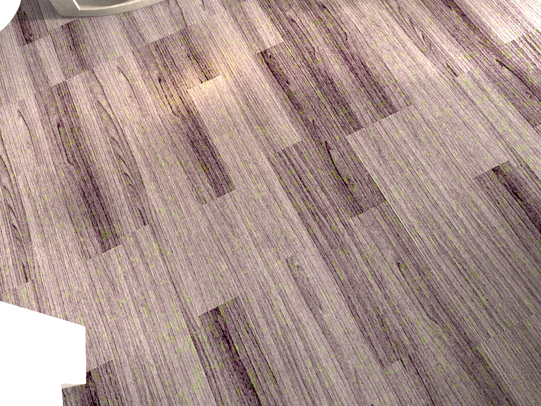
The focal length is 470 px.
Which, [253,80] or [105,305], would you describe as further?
[253,80]

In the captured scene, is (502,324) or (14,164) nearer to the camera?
(502,324)

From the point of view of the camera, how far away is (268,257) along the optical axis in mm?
1285

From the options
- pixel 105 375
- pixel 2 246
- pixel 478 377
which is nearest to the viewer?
pixel 478 377

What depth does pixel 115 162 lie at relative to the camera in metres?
1.46

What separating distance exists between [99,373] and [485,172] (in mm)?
1172

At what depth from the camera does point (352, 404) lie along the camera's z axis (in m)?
1.11

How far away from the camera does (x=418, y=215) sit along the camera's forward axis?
1.29 metres

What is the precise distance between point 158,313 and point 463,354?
777mm

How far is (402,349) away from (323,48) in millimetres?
960

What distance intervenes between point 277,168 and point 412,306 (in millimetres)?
534

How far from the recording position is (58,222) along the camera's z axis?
1.40 meters

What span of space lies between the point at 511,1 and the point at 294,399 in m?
1.42

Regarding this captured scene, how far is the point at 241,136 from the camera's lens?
145 cm

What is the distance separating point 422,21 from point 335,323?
1030mm

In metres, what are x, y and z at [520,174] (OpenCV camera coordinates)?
(0.70, -0.03, 1.31)

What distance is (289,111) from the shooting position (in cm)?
147

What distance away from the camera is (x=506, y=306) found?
1168 mm

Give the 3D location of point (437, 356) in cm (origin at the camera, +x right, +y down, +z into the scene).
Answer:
(41, 42, 114)

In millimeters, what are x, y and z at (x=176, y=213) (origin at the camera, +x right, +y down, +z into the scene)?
(-274, 83, 1367)

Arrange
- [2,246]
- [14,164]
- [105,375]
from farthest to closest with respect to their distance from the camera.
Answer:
[14,164]
[2,246]
[105,375]

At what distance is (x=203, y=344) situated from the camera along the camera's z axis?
1207mm

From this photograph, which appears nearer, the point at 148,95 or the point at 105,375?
the point at 105,375
